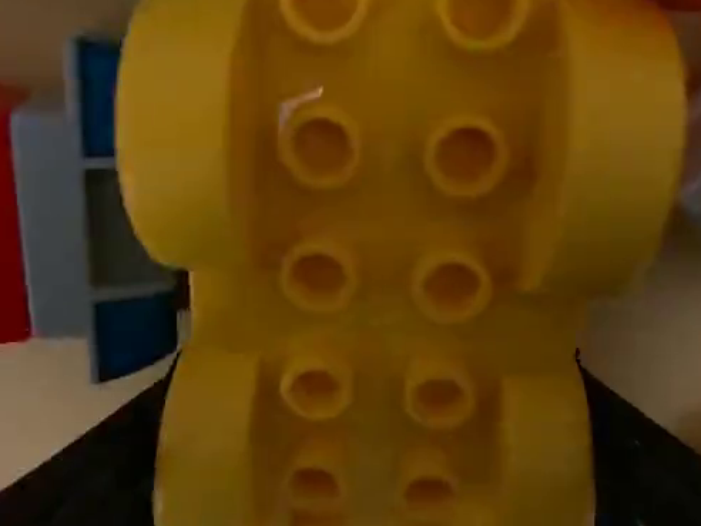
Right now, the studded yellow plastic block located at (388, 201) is 0.04m from the gripper tips.
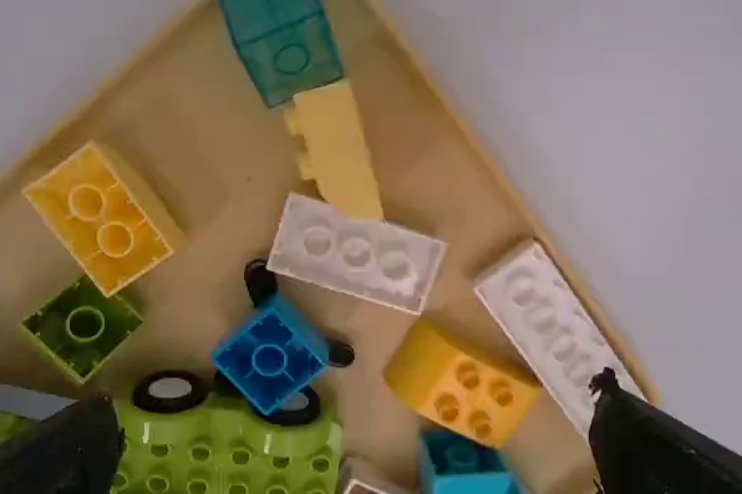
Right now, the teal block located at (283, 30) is 0.13m from the gripper tips.
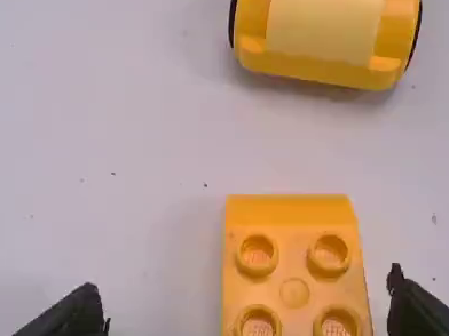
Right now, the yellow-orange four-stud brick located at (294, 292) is 0.01m from the gripper tips.
